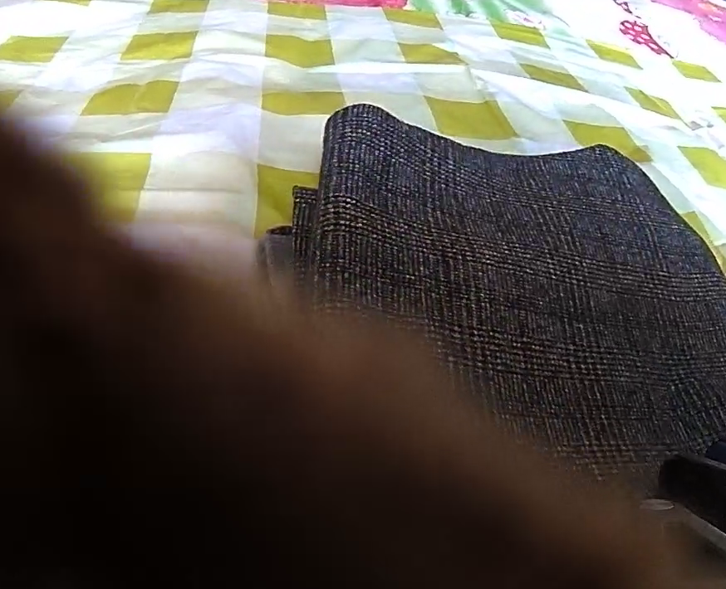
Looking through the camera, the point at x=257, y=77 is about 414 millimetres away.
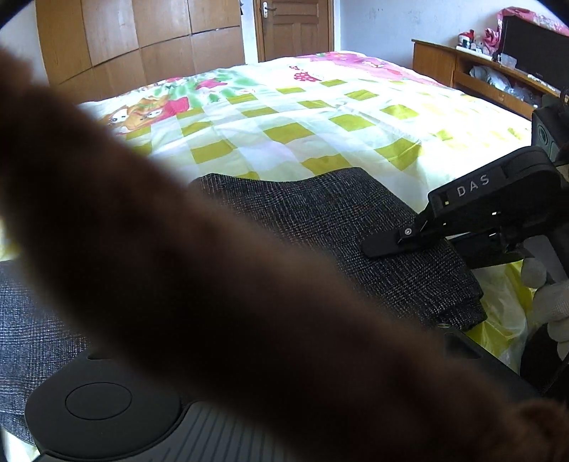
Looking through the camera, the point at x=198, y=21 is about 1407 millimetres away.
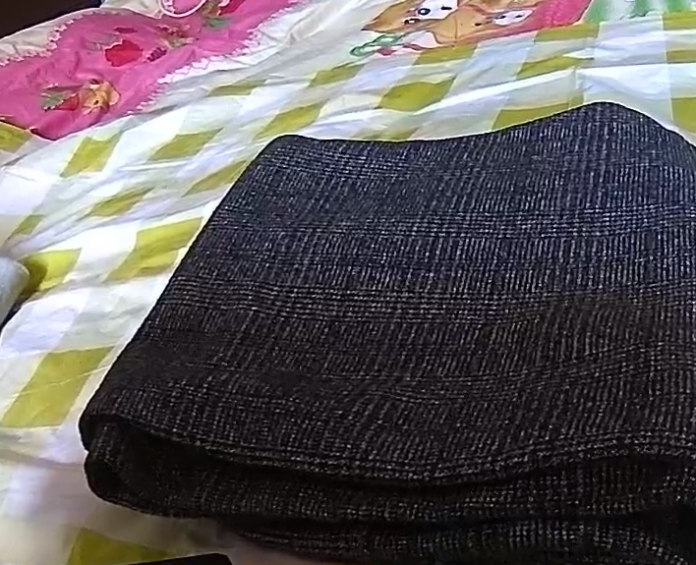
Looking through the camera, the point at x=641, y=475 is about 163 millimetres away.
